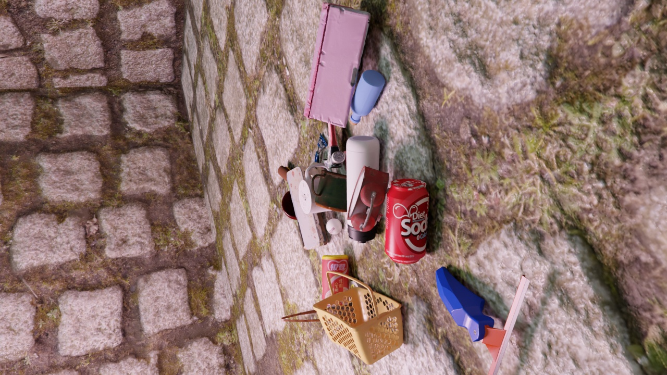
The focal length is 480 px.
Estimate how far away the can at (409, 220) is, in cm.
85.9
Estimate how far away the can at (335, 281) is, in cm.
118.4
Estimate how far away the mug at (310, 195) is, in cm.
117.5
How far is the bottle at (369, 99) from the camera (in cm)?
97.9
